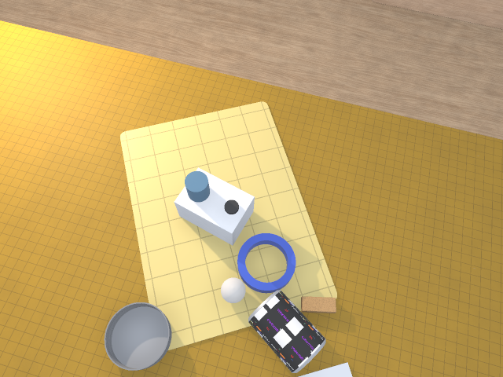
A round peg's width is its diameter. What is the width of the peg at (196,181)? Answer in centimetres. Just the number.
3.9
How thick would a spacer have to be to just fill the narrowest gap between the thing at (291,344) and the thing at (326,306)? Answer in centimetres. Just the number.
1.3
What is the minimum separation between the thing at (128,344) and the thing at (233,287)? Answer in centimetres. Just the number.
9.7
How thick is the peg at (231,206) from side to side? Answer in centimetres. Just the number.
2.5
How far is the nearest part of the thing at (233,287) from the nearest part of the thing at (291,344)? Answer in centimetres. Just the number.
3.1
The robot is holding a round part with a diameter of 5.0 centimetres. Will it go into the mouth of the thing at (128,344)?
yes
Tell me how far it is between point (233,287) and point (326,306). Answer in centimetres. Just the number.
16.3
